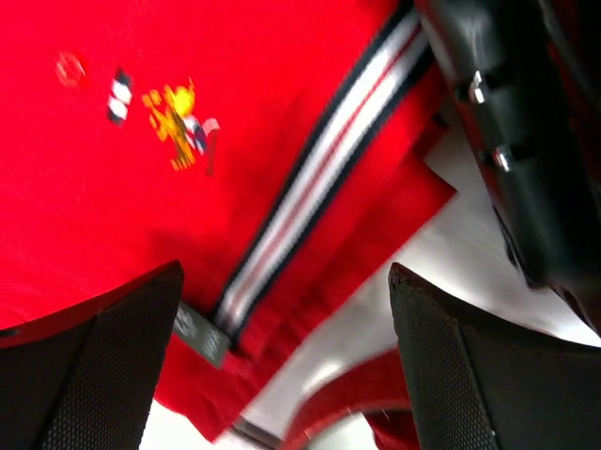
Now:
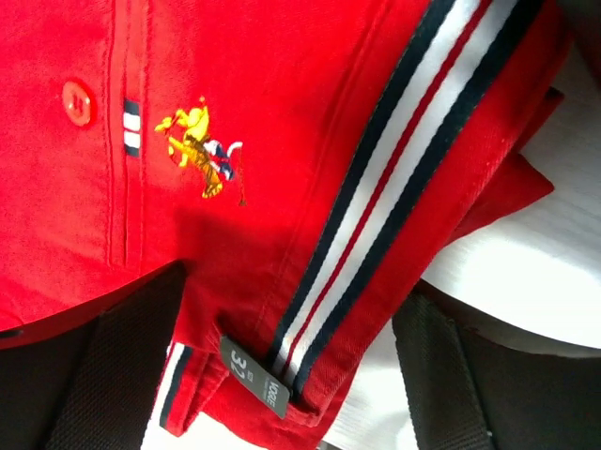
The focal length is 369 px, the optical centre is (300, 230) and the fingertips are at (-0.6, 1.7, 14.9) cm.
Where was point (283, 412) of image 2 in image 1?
[220, 361]
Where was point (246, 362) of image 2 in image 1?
[191, 318]
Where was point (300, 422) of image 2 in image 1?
[235, 371]
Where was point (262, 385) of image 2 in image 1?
[203, 338]
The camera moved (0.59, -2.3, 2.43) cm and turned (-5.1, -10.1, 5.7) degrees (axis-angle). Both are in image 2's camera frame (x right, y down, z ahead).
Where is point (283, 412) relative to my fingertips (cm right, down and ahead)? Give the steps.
Match in image 1: (220, 361)
Lens distortion: small
With the camera's turn undone = (220, 361) rotated by (5.1, 10.1, -5.7) degrees = (299, 327)
Disparity in y = 327 - 412 = -85 px
Pixels from centre = 327 - 230 = 97 px
Depth = (focal length * move down - pixels from centre * move ahead) / disparity = (369 * (-2.3) - 97 * 2.43) / (-85) = (-848.7 - 235.71) / (-85) = -1084.41 / (-85) = 12.8 cm
Right of the camera = (x - centre x) * depth / focal length = (283 - 300) * 12.8 / 369 = -0.6 cm
Down from the camera = (y - centre y) * depth / focal length = (412 - 230) * 12.8 / 369 = 6.3 cm
From the fingertips = (right, down, depth) - fingertips = (-0.6, 6.3, 12.8) - (-0.6, 1.7, 14.9) = (0.0, 4.6, -2.1) cm
Between the fingers? no
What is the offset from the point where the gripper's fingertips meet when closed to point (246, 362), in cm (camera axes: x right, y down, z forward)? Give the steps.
Match in image 1: (191, 318)
Lens distortion: small
With the camera's turn undone = (191, 318) rotated by (5.1, 10.1, -5.7) degrees = (267, 288)
Disparity in y = 288 - 362 = -74 px
Pixels from centre = 288 - 230 = 58 px
Depth = (focal length * move down - pixels from centre * move ahead) / disparity = (369 * (-2.3) - 58 * 2.43) / (-74) = (-848.7 - 140.94) / (-74) = -989.64 / (-74) = 13.4 cm
Right of the camera = (x - centre x) * depth / focal length = (246 - 300) * 13.4 / 369 = -2.0 cm
Down from the camera = (y - centre y) * depth / focal length = (362 - 230) * 13.4 / 369 = 4.8 cm
From the fingertips = (right, down, depth) - fingertips = (-2.0, 4.8, 13.4) - (-0.6, 1.7, 14.9) = (-1.4, 3.1, -1.5) cm
Between the fingers? maybe
